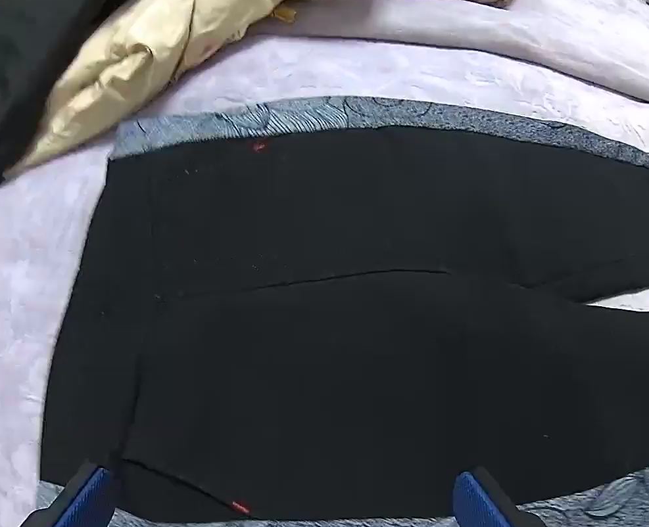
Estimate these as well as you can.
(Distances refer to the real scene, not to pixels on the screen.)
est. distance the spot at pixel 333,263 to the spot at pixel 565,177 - 21.8 cm
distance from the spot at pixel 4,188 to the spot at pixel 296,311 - 32.7 cm
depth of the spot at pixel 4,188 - 30.6 cm
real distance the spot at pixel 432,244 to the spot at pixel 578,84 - 35.9 cm
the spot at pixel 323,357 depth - 20.7 cm
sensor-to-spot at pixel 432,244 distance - 25.5 cm
